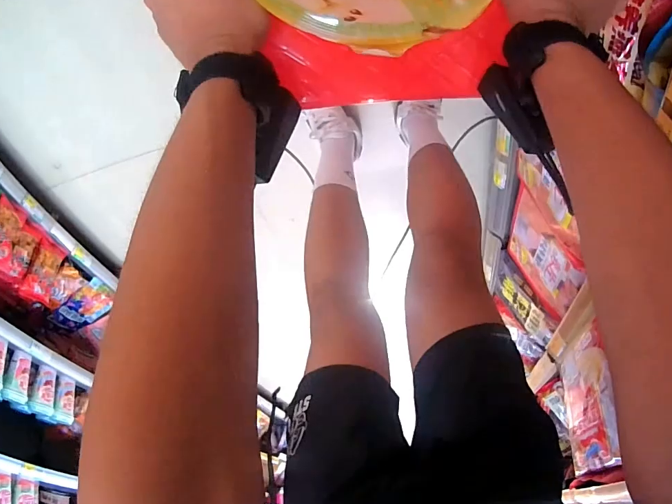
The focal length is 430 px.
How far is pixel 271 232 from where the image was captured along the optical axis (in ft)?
4.015

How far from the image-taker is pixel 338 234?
28.65 inches

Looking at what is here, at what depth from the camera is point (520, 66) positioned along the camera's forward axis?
220 millimetres

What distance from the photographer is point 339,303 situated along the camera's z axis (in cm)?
66.6

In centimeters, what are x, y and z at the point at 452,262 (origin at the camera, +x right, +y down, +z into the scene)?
(13.9, 1.3, 49.2)

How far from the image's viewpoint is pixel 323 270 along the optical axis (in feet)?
2.291

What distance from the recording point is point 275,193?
1.242 m

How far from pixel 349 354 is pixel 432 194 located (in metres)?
0.265

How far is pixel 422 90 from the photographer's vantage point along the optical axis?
0.299 meters

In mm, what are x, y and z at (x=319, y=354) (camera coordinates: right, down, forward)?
(-24, 148, 605)

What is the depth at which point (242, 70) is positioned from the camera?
0.734ft

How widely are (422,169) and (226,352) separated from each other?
58.0cm

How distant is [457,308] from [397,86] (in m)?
0.263

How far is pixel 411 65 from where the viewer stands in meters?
0.283

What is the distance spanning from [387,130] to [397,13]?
700 mm

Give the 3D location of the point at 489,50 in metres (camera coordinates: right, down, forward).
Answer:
(0.111, -0.146, 0.269)
